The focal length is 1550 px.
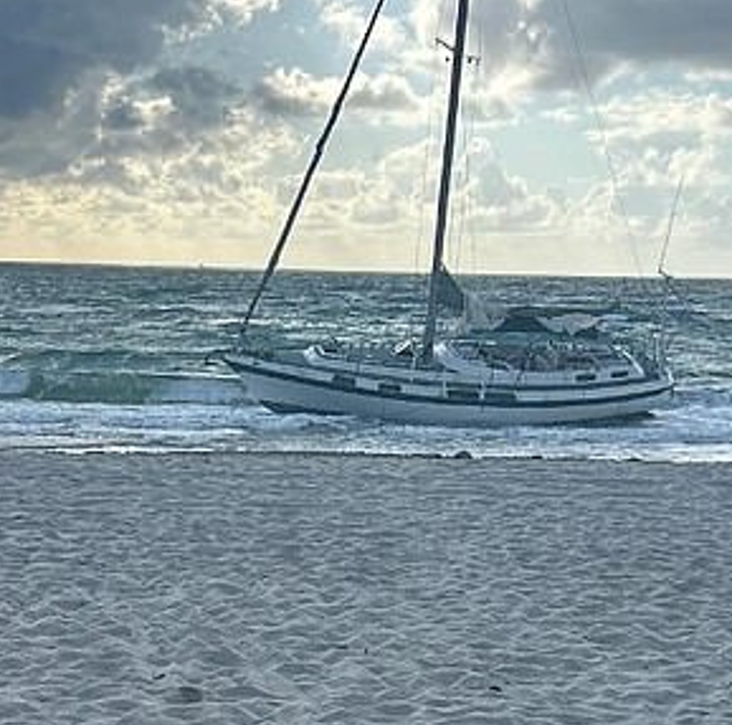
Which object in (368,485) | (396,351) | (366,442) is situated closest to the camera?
(368,485)

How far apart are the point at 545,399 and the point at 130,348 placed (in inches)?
1054

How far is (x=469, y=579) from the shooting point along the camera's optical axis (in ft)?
37.1

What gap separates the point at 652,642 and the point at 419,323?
60.8 m

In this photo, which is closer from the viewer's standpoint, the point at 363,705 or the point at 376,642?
the point at 363,705

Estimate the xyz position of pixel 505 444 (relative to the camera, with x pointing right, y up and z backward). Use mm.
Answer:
(2687, -1589, -29665)

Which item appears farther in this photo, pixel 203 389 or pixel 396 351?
pixel 203 389

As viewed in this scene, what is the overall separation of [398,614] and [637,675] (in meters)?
2.05

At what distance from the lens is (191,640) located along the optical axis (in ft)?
30.3

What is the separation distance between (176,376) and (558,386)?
15.3 meters

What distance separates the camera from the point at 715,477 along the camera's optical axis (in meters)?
18.2

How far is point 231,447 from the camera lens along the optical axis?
28785 mm

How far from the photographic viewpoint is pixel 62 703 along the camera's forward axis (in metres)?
7.75

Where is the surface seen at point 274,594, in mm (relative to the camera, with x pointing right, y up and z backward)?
(-628, -1605, -10705)

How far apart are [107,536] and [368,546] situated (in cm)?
223

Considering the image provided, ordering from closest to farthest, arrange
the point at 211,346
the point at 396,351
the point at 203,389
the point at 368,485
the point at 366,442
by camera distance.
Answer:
1. the point at 368,485
2. the point at 366,442
3. the point at 396,351
4. the point at 203,389
5. the point at 211,346

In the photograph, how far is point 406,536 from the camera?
43.9 feet

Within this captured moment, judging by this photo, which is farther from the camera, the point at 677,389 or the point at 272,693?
the point at 677,389

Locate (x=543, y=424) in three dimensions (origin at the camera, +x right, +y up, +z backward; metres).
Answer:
(3.84, -1.34, -33.27)

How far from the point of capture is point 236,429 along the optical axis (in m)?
33.0

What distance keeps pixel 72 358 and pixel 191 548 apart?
40526 millimetres

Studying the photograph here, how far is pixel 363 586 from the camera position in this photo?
11.0 meters

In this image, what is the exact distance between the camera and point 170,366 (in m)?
49.2
